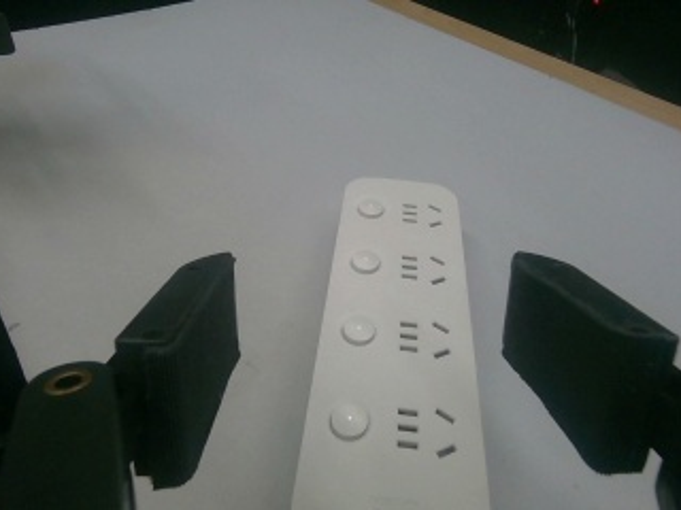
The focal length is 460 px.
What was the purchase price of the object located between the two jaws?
The photo cannot show that.

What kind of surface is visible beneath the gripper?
The surface is a flat, light-grey tabletop with a tan edge.

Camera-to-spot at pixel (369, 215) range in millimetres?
About 257mm.

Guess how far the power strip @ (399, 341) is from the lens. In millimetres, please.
The power strip @ (399, 341) sits about 201mm away.

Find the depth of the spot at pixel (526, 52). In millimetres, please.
About 518mm from the camera.

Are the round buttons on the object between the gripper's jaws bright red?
No, they are white.

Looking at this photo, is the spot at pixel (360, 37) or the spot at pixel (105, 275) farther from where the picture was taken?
The spot at pixel (360, 37) is more distant.

